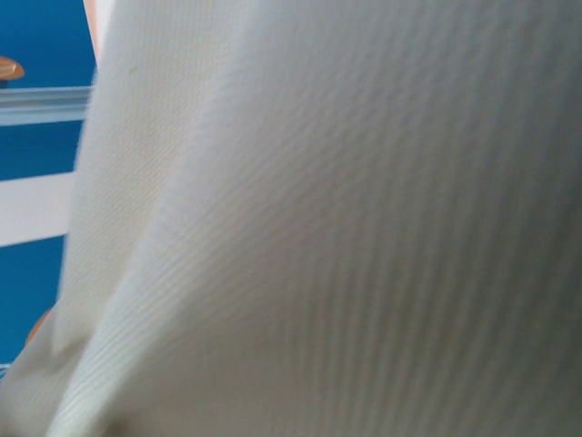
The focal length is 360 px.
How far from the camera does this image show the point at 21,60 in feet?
1.714

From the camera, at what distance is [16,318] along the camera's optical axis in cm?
55.1

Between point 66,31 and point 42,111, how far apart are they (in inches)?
7.33

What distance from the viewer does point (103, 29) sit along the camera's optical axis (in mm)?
505

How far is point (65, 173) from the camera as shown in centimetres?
61.8

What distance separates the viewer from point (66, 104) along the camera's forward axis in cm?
62.7

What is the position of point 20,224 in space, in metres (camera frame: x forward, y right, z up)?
(0.579, -0.439, -0.012)

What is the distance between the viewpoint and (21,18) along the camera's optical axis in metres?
0.454

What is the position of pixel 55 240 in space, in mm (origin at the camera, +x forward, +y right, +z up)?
(592, -390, -40)

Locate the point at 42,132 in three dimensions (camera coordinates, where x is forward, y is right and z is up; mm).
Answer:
(617, -430, 148)

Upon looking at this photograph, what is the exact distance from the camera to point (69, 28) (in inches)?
19.22

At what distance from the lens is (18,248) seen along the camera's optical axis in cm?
57.0

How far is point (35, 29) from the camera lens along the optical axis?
0.475 metres
